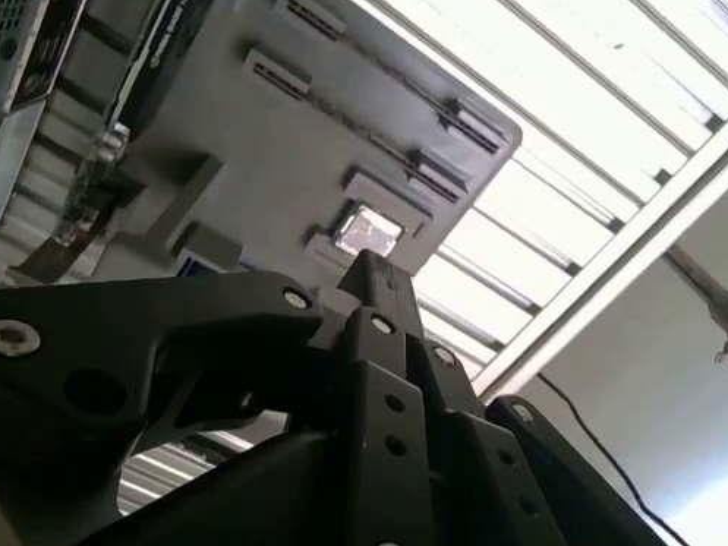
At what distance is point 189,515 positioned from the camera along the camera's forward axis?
0.064 m

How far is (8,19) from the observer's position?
0.819 ft

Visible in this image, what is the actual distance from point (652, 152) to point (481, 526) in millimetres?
343

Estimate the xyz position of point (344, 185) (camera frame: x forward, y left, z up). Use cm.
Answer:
(36.0, 1.2, 5.4)

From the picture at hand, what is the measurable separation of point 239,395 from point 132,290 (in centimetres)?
2.8

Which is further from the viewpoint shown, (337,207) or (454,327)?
(454,327)

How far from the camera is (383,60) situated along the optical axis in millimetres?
326

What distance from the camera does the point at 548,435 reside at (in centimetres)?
11.1

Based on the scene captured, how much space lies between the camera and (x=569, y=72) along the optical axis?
0.337 meters

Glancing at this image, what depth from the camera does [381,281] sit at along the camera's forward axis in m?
0.146

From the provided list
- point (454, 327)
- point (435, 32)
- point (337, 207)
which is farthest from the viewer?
point (454, 327)

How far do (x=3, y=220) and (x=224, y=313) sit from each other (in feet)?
1.181

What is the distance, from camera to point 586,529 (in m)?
0.093

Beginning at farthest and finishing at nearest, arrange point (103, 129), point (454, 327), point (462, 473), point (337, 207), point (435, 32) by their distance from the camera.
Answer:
point (454, 327), point (337, 207), point (435, 32), point (103, 129), point (462, 473)

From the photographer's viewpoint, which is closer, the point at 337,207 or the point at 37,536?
the point at 37,536

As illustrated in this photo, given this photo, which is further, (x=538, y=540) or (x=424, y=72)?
(x=424, y=72)

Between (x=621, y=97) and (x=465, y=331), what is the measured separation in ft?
0.603

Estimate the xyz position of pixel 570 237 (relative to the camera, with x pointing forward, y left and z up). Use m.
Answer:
(0.387, -0.137, 0.023)

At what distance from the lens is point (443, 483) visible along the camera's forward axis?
0.293 feet

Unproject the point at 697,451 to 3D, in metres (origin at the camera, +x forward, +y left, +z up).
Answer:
(0.816, -0.478, -0.256)

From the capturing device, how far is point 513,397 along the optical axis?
0.390 feet

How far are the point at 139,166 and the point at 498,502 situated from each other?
0.334m

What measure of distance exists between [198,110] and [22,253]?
170mm
